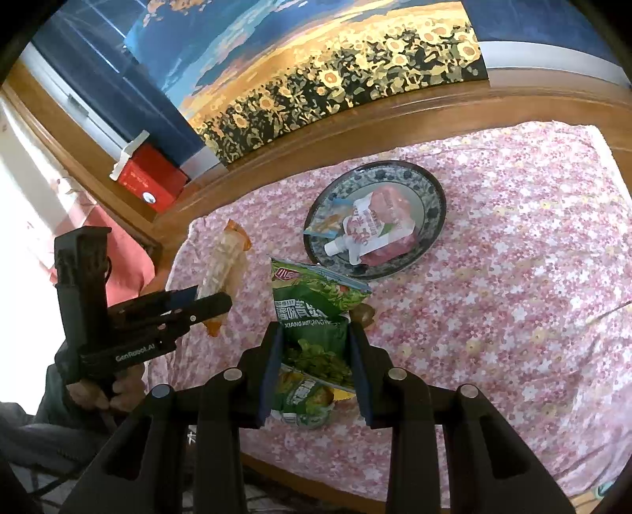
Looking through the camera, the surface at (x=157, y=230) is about 64.6 centimeters away.
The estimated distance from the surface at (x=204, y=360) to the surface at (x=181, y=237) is 47.3 centimeters.
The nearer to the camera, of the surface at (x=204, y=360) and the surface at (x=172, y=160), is the surface at (x=204, y=360).
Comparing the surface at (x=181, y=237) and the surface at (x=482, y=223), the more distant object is the surface at (x=181, y=237).
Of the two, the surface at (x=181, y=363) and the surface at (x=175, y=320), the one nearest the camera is the surface at (x=175, y=320).
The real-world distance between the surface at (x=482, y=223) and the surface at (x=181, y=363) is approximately 44.5 centimeters.
